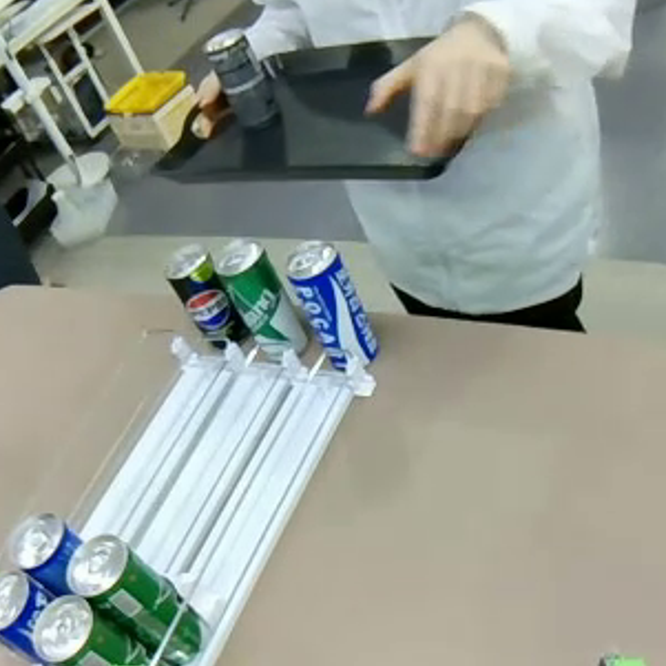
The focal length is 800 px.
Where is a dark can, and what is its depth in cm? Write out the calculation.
Position in the image: (189, 271)
Edge pixels: (179, 249), (225, 342)
Size in pixels = √((225 - 179)² + (342 - 249)²) = 104 px
Physical size ≈ 11.0 cm
Depth = focal length × physical size / size in pixels = 800 × 11.0 / 104 = 84.6 cm
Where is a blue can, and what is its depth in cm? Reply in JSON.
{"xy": [43, 543], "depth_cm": 57.3}
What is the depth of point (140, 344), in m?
0.924
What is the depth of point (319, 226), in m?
2.545
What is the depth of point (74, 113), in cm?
345.0
